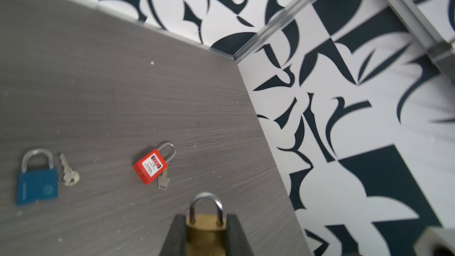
Suppose the blue padlock @ (38, 181) gets towed away from the red padlock @ (149, 167). Which side of the blue padlock @ (38, 181) is at the back, right or left? Return JSON.
Answer: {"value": "right"}
Of the right or left border of the picture, which does the red padlock @ (149, 167) sit nearer to? Return JSON.
Answer: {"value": "left"}
After the wrist spins the camera 180 degrees about its viewing axis, where does the blue padlock @ (38, 181) appear, right or left? Return JSON.
Answer: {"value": "right"}
